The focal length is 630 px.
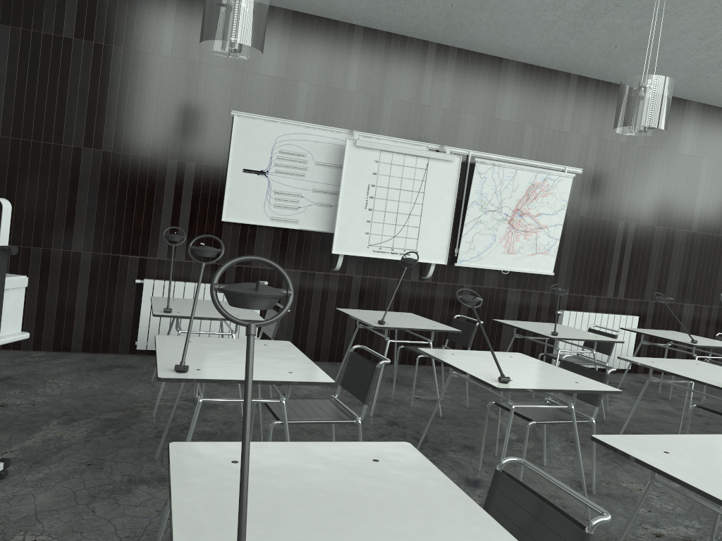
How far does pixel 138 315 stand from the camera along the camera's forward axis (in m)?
5.53

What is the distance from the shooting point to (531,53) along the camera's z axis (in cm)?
642

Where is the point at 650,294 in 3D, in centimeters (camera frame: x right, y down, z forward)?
(340, 29, 735)

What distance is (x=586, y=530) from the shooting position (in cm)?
139

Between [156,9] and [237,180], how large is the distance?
1.61m

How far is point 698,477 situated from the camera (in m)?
1.87

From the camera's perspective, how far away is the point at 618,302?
23.7 ft

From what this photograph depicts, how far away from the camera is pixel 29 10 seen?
5096mm

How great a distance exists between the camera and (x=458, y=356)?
11.4 feet

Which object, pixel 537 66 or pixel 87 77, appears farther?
pixel 537 66

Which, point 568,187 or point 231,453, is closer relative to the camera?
point 231,453

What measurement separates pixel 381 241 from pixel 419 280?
2.23 ft

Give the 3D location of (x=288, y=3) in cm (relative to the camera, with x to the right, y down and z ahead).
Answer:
(-66, -243, 570)

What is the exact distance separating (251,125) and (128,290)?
72.2 inches

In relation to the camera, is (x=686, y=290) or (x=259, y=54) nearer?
(x=259, y=54)

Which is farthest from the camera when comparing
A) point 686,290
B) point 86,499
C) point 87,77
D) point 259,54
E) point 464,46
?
point 686,290

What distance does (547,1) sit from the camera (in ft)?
18.5

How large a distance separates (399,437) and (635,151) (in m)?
4.84

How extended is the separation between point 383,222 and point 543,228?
1.86 m

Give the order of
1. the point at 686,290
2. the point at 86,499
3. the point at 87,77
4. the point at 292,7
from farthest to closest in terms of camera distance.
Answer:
1. the point at 686,290
2. the point at 292,7
3. the point at 87,77
4. the point at 86,499

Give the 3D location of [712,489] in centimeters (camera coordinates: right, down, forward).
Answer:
(99, 62, 177)

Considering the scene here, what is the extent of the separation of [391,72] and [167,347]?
163 inches

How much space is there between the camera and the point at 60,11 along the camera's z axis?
5170 millimetres
